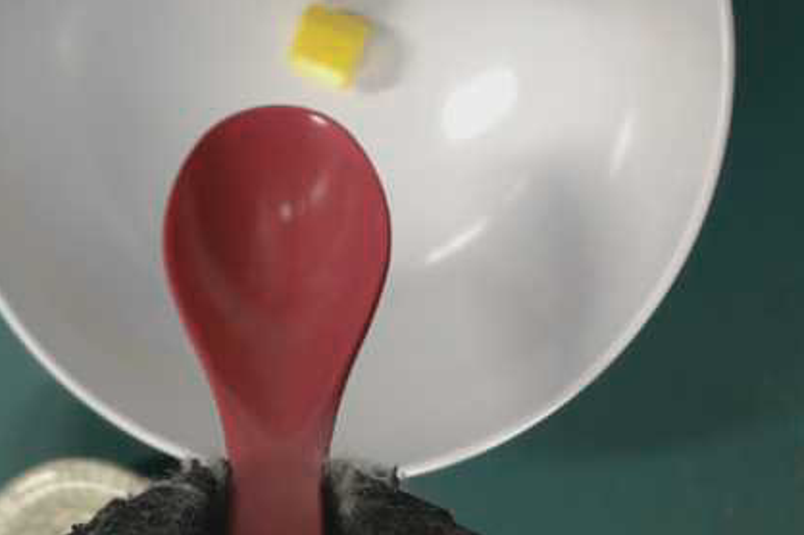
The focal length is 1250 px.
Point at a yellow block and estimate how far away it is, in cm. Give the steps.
Location: (331, 45)
Opposite edges: (317, 79), (343, 8)
Apparent size = sqrt((343 - 317)^2 + (79 - 8)^2) = 76 px
Actual size ≈ 1.5 cm
Depth = focal length * actual size / apparent size = 1250 * 1.5 / 76 = 24.7 cm
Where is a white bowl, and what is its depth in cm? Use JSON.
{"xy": [54, 301], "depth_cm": 24.6}
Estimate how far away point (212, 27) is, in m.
0.269
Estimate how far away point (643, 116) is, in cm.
23.3
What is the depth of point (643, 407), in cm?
28.4
